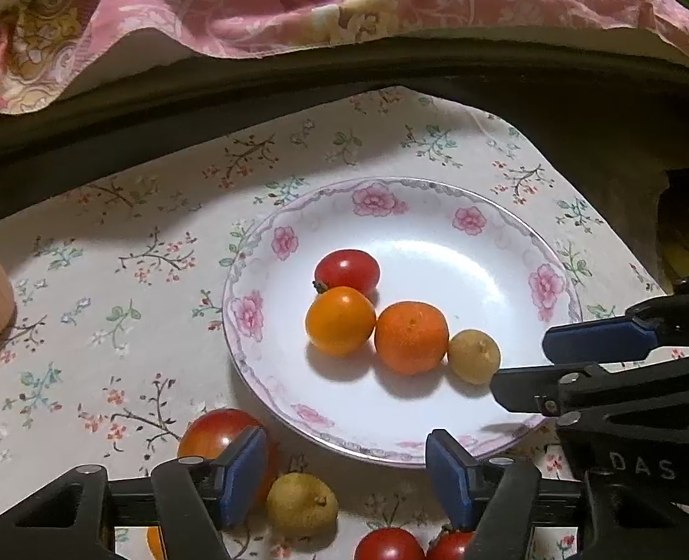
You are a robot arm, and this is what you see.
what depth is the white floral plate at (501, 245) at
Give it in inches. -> 10.9 inches
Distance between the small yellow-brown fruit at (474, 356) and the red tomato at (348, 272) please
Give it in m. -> 0.078 meters
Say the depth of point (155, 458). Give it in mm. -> 206 millimeters
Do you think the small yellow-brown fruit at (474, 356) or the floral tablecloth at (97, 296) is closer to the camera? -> The small yellow-brown fruit
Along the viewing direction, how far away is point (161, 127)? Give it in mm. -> 323 millimeters
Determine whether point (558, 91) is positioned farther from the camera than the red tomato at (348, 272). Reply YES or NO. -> YES
